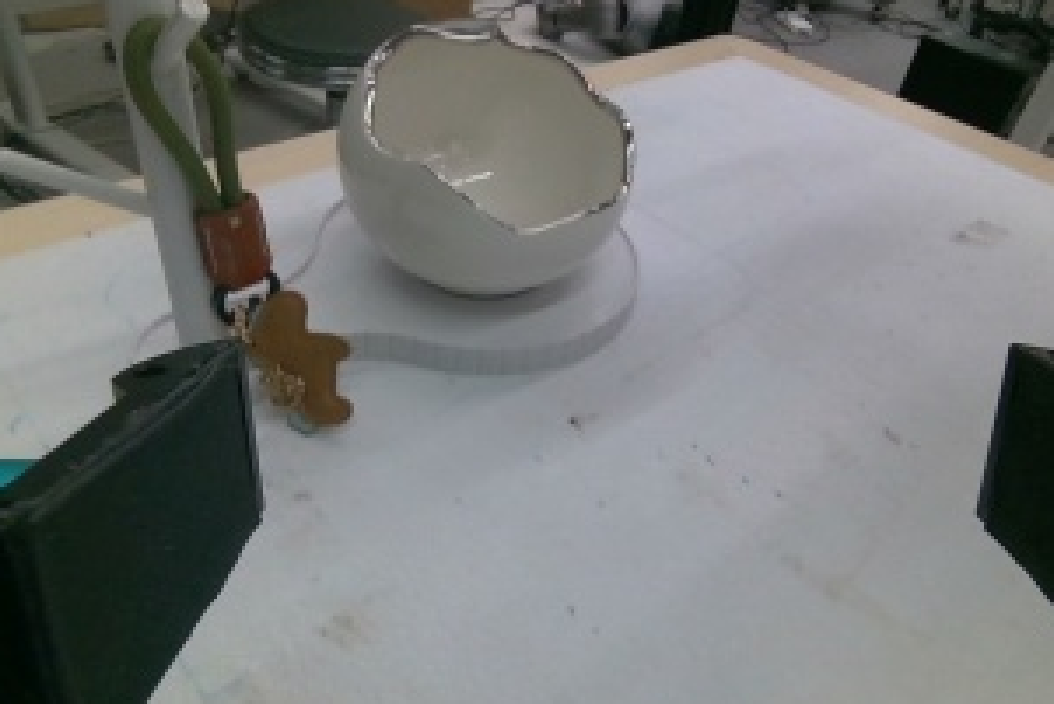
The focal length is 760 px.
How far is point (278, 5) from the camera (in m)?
1.244
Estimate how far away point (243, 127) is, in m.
1.869
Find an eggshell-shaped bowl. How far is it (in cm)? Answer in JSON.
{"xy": [484, 141], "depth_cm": 38.6}
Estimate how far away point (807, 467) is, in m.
0.317
